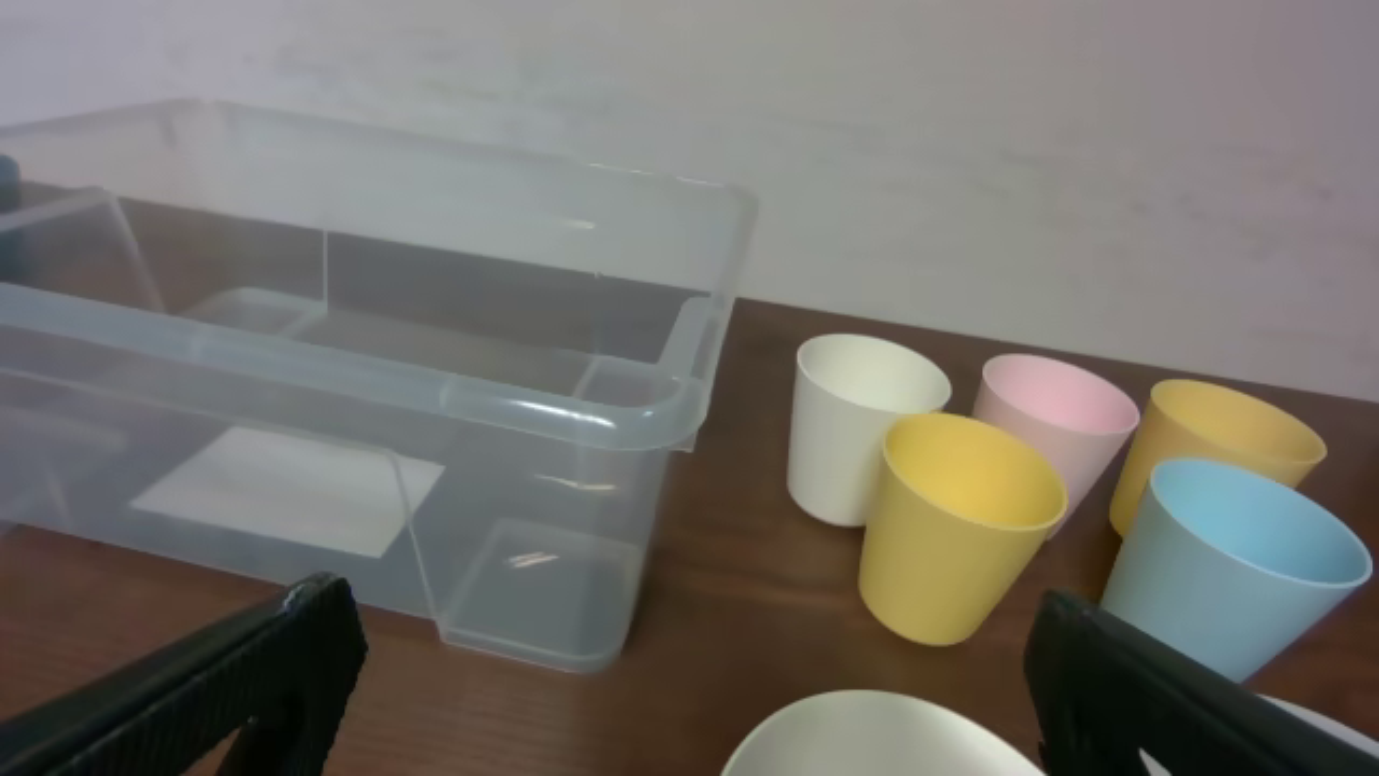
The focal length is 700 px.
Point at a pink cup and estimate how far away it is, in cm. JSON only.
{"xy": [1037, 389], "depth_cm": 38.6}
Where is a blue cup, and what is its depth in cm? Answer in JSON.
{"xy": [1246, 527], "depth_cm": 30.9}
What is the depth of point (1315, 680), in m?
0.319
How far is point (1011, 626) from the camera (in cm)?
32.5
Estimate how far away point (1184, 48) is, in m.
0.487
